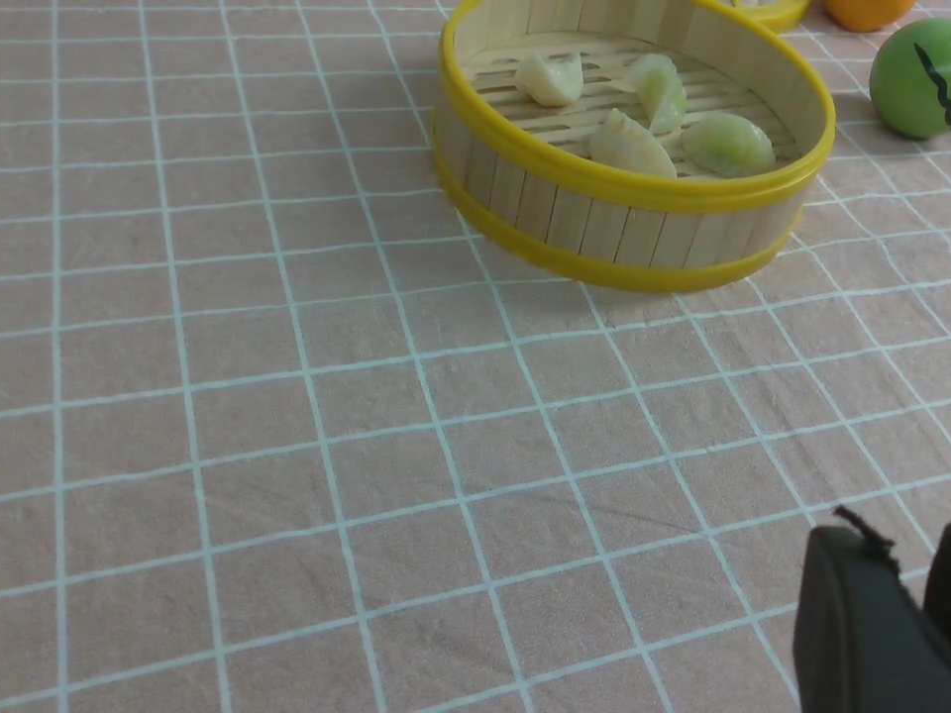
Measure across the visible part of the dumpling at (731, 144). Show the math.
Actual span ~ 4.6 cm
Opposite edges: (687, 156), (766, 135)
Span in the image = sqrt((766 - 687)**2 + (156 - 135)**2) = 82 px
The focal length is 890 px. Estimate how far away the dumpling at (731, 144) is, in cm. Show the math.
Distance = focal length * actual span / span in the image = 890 * 4.6 / 82 = 49.9 cm
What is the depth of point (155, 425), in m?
0.366
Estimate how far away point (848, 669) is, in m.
0.088
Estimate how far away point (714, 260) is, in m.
0.481
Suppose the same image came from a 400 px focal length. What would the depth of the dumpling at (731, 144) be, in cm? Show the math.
Distance = focal length * actual span / span in the image = 400 * 4.6 / 82 = 22.4 cm
